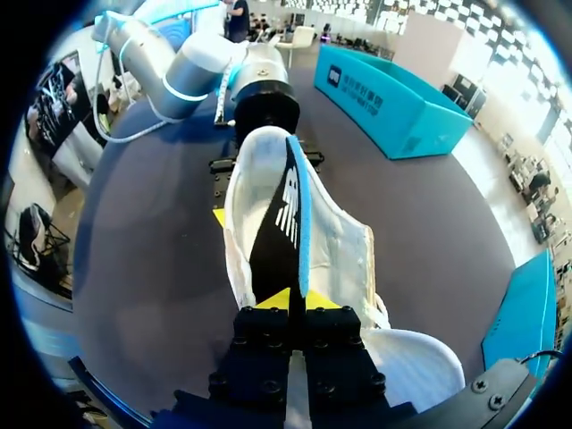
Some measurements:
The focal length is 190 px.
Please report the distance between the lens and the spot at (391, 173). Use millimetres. About 305 millimetres from the camera.
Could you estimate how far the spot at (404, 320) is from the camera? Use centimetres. The spot at (404, 320) sits about 18 centimetres away.
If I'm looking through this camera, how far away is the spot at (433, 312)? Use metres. The camera is 0.19 metres from the spot at (433, 312).
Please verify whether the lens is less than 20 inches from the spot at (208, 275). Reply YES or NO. YES
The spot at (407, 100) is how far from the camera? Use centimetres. That's 23 centimetres.
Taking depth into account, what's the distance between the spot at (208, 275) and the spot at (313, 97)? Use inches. ~19 inches
